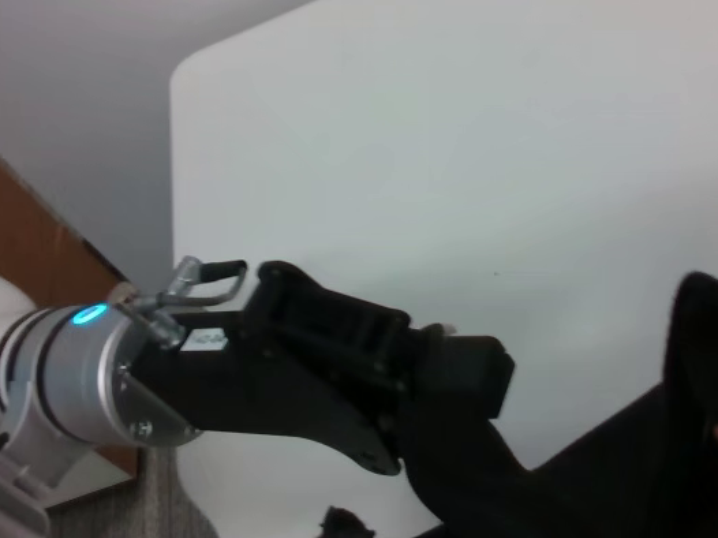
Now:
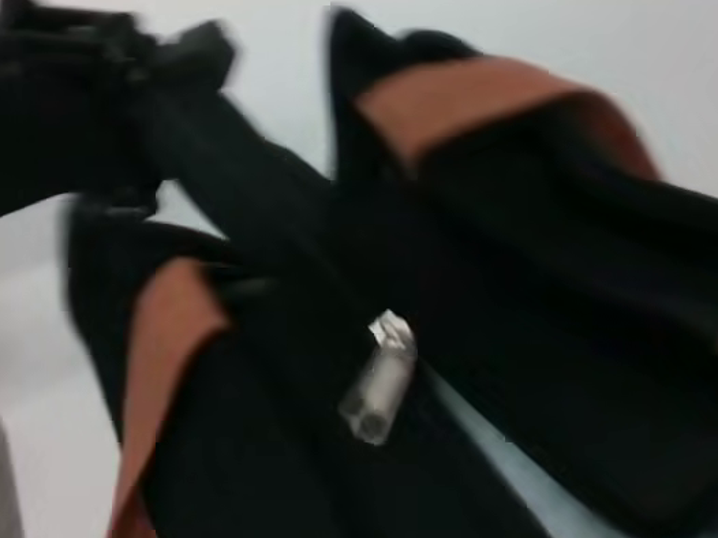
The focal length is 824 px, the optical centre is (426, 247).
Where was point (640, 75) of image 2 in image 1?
out of view
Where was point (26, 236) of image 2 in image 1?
hidden
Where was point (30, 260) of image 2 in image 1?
hidden
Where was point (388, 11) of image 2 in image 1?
[676, 108]
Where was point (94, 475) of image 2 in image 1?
out of view
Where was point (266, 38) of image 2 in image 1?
[531, 124]
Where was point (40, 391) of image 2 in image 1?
[268, 512]
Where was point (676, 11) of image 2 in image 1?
out of view
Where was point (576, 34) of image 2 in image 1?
out of view
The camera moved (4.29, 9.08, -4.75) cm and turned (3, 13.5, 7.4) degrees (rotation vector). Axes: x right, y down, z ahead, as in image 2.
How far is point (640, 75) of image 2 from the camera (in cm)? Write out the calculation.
Match in image 1: out of view, so can't triangulate
Depth by eye: about 45.6 cm
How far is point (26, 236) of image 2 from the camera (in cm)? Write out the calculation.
Match in image 1: hidden, so can't triangulate
Depth by eye: about 48.3 cm
